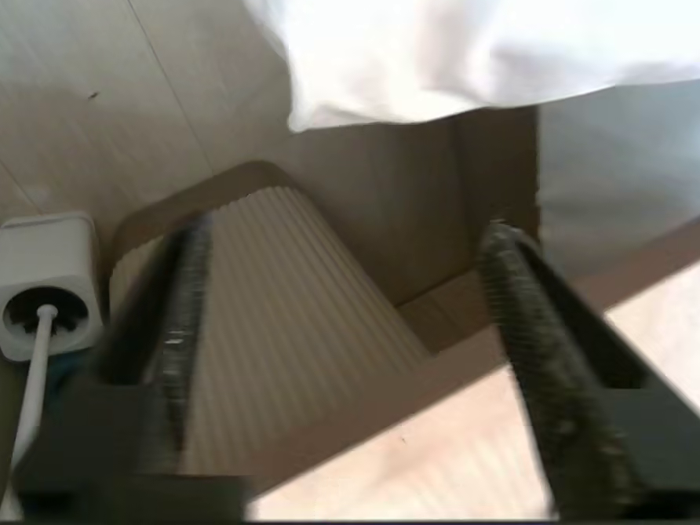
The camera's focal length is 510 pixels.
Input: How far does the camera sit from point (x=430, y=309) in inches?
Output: 33.7 inches
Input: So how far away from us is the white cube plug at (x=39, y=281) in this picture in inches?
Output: 19.1 inches
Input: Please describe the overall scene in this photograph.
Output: Two dark gripper fingers extend into view above a brown-edged, light-coloured surface and a beige object with rounded corners. White fabric hangs at the top right, and a white cube-shaped socket with a white cable plugged into it is at the left. Pale wood-like panels form the background.
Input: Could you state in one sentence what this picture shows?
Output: The picture shows a gripper's view of an indoor area containing a beige object, white fabric, a brown-edged surface and a white socket with a cable.
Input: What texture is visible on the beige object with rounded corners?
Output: It has a ribbed texture of parallel ridges.
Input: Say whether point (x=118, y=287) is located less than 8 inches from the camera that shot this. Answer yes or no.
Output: no
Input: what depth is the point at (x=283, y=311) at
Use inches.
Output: 16.5 inches
